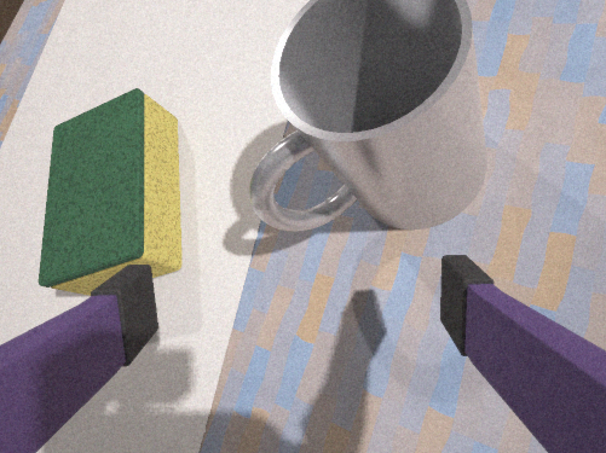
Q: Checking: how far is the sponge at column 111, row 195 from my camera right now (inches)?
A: Close to 10.2 in.
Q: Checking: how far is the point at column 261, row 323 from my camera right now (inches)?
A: Close to 9.3 in.
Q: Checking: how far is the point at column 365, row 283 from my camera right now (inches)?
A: Close to 8.6 in.
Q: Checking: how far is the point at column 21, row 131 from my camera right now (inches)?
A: Close to 15.4 in.
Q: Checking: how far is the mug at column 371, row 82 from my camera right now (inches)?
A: Close to 8.2 in.
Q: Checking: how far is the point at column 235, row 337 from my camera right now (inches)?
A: Close to 9.5 in.
